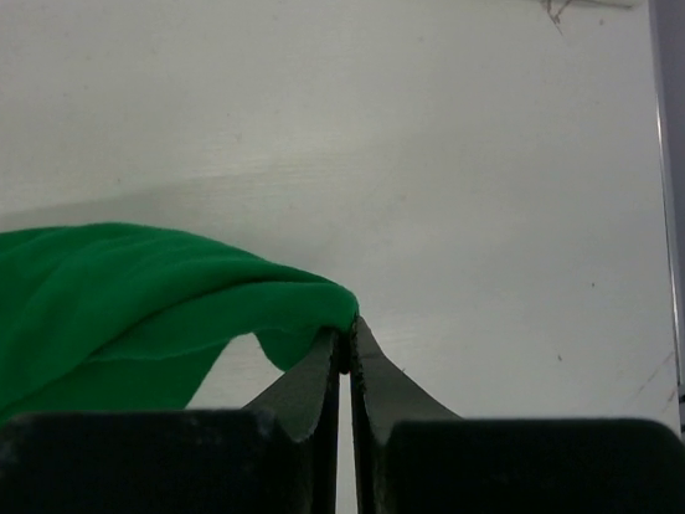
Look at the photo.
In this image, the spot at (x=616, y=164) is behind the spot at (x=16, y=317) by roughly 157 mm.
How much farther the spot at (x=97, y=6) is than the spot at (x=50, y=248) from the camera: 46 mm.
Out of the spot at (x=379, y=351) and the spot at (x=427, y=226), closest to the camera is the spot at (x=379, y=351).
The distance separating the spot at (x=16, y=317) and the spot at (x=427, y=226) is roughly 280 mm.
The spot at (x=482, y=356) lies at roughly 404 mm from the camera.
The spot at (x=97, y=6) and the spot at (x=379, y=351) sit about 339 mm from each other.
